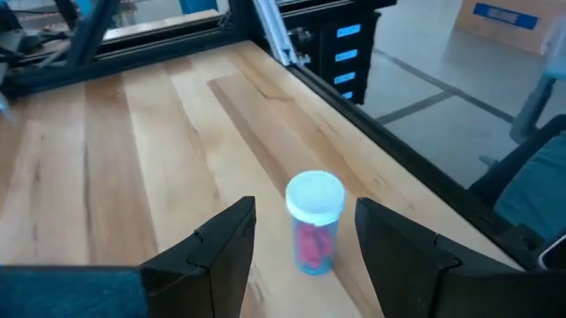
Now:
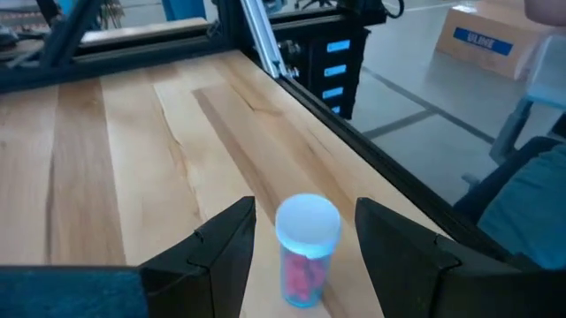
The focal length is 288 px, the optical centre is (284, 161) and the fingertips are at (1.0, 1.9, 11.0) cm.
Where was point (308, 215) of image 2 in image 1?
[315, 189]
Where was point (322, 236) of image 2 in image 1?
[328, 206]
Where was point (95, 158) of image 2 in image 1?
[122, 147]
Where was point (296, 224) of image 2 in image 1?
[304, 197]
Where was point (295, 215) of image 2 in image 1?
[304, 189]
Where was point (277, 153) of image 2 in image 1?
[289, 137]
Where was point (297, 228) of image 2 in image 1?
[305, 200]
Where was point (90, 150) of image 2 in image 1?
[118, 140]
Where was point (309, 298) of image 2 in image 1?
[320, 265]
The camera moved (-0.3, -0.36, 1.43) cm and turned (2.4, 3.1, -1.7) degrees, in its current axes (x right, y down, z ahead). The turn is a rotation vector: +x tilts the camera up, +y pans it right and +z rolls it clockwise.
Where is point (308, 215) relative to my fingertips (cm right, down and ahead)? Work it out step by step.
In image 1: (315, 189)
Lens distortion: small
With the camera's turn undone = (315, 189) rotated by (-2.4, -3.1, 1.7) degrees = (298, 202)
Parallax in y = 202 − 215 = -13 px
Pixels from centre = 202 − 161 = 41 px
Depth = (focal length × move down − pixels from centre × move ahead) ÷ parallax = (288 × (-0.36) − 41 × 1.43) ÷ (-13) = (-103.68 − 58.63) ÷ (-13) = -162.31 ÷ (-13) = 12.5 cm
Right of the camera = (x − centre x) × depth ÷ focal length = (308 − 284) × 12.5 ÷ 288 = 1.0 cm
Down from the camera = (y − centre y) × depth ÷ focal length = (215 − 161) × 12.5 ÷ 288 = 2.3 cm
Offset = (right, down, depth) − fingertips = (1.0, 2.3, 12.5) − (1.0, 1.9, 11.0) = (0.0, 0.4, 1.5) cm
Would closing now pinch that exact spot? maybe
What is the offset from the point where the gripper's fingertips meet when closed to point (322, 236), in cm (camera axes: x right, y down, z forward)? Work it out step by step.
In image 1: (328, 206)
Lens distortion: small
With the camera's turn undone = (328, 206) rotated by (-2.4, -3.1, 1.7) degrees = (311, 219)
Parallax in y = 219 − 236 = -17 px
Pixels from centre = 219 − 161 = 58 px
Depth = (focal length × move down − pixels from centre × move ahead) ÷ parallax = (288 × (-0.36) − 58 × 1.43) ÷ (-17) = (-103.68 − 82.94) ÷ (-17) = -186.62 ÷ (-17) = 11.0 cm
Right of the camera = (x − centre x) × depth ÷ focal length = (322 − 284) × 11.0 ÷ 288 = 1.5 cm
Down from the camera = (y − centre y) × depth ÷ focal length = (236 − 161) × 11.0 ÷ 288 = 2.9 cm
Offset = (right, down, depth) − fingertips = (1.5, 2.9, 11.0) − (1.0, 1.9, 11.0) = (0.5, 1.0, 0.0) cm
Would closing now pinch that exact spot? yes
